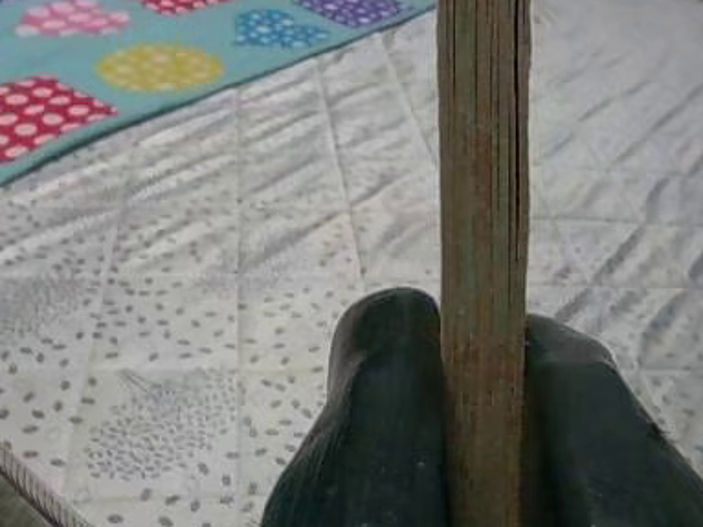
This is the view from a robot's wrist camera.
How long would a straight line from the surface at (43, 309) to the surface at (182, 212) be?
15.4 cm
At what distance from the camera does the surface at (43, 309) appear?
56.2 cm
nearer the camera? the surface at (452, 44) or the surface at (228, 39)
The surface at (452, 44)
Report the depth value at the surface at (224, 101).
83.6 cm
